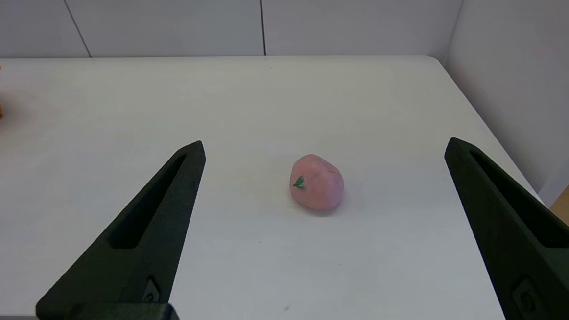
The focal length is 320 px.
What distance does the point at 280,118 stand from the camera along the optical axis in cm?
47.3

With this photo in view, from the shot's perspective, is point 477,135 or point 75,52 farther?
point 75,52

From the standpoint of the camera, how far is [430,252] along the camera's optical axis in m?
0.282

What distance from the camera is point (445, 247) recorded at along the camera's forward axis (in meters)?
0.285

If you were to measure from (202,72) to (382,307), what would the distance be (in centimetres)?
52.5

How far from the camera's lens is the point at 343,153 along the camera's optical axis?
0.401 m

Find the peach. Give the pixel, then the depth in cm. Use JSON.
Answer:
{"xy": [317, 182], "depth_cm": 30.6}

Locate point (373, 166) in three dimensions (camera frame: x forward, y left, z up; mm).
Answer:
(378, -108, -8)

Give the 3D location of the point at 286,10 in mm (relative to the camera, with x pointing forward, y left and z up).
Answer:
(608, -5, 288)

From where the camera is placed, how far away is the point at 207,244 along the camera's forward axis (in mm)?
302

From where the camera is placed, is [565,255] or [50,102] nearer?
[565,255]

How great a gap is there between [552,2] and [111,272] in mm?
507

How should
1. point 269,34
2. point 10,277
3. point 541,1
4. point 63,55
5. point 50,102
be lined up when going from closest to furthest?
point 10,277
point 541,1
point 50,102
point 269,34
point 63,55

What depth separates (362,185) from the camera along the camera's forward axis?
13.90 inches

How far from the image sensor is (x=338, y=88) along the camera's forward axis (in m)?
0.543

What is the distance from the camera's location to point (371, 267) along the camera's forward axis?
10.74 inches

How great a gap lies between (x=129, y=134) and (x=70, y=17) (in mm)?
379

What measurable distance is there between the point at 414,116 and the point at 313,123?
0.151m
